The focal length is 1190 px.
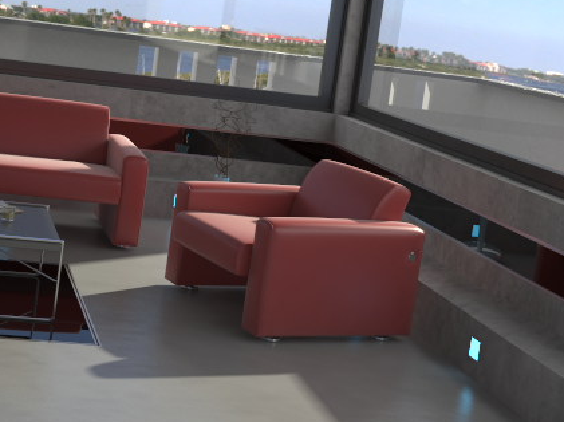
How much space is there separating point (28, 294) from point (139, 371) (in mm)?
1294

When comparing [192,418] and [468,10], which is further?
[468,10]

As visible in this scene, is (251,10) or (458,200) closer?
(458,200)

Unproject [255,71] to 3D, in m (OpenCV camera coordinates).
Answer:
(-0.22, -1.17, 9.96)

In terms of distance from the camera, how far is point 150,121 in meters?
9.65

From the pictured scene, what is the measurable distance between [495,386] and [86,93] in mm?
4515

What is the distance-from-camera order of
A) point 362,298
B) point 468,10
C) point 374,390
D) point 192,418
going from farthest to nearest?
point 468,10 > point 362,298 > point 374,390 > point 192,418

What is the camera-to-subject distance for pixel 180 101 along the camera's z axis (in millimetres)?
9681

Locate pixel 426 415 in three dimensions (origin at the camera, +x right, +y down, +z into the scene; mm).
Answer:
(668, 951, 5779)

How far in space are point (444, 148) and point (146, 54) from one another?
2755mm

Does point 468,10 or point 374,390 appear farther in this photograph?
point 468,10

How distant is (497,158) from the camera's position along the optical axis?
24.8 feet

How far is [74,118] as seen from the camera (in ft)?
28.4

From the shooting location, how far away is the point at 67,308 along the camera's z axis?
6.55 m

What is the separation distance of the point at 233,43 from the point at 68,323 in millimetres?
4158

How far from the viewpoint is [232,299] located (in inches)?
289

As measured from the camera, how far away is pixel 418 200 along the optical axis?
831cm

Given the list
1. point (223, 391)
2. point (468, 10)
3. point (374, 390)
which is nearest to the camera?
point (223, 391)

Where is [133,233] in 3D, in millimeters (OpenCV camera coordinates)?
(-1019, 156, 8130)

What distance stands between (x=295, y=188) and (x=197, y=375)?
211 centimetres

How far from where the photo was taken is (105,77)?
31.4ft

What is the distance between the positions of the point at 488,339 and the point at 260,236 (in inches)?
50.8

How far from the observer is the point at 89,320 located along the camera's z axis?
6.42 metres
